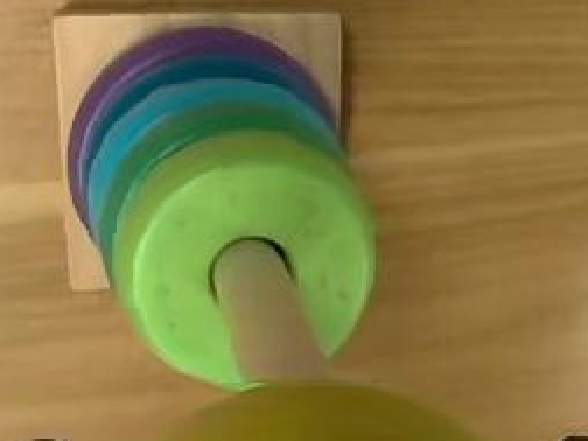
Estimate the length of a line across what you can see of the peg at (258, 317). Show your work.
True size ≈ 1.4 cm
Opposite edges: (231, 329), (302, 300)
Size in the image = √((302 − 231)² + (329 − 300)²) = 77 px
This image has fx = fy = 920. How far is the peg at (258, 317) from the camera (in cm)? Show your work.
Distance = focal length × true size ÷ size in the image = 920 × 1.4 ÷ 77 = 16.7 cm
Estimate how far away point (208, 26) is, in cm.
26.1
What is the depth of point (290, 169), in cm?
17.9
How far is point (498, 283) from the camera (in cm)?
33.2
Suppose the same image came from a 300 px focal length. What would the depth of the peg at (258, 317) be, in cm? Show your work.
Distance = focal length × true size ÷ size in the image = 300 × 1.4 ÷ 77 = 5.5 cm
